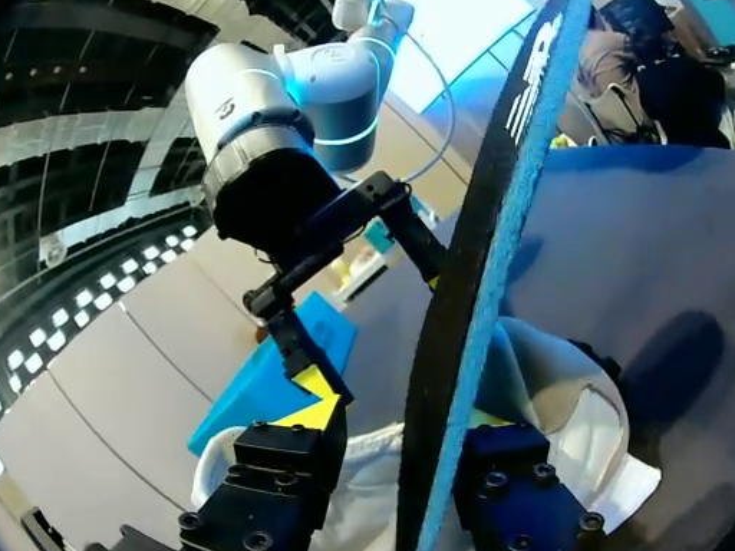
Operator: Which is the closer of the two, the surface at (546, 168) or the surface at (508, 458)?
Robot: surface at (508, 458)
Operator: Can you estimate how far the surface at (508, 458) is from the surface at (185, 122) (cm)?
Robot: 619.2
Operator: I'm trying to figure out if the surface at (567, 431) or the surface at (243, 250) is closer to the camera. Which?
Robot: surface at (567, 431)
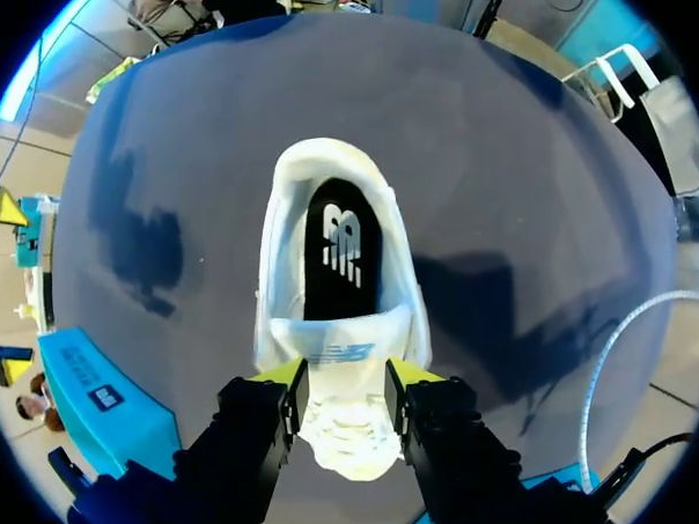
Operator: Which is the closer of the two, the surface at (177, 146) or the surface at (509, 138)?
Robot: surface at (509, 138)
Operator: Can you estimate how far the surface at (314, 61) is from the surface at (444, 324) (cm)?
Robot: 33.2
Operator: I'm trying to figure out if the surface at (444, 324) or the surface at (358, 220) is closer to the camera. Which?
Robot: surface at (358, 220)
